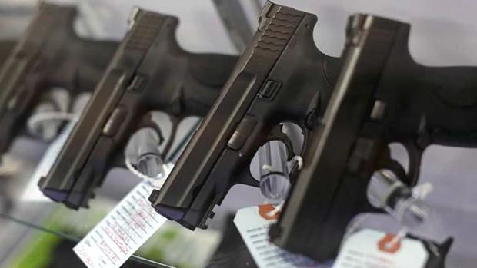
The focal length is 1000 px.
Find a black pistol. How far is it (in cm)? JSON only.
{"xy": [133, 103], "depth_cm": 83.9}
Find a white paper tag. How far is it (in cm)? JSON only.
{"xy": [45, 167], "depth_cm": 92.0}
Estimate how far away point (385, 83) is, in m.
0.701
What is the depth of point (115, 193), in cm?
86.3
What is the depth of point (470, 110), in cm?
71.8
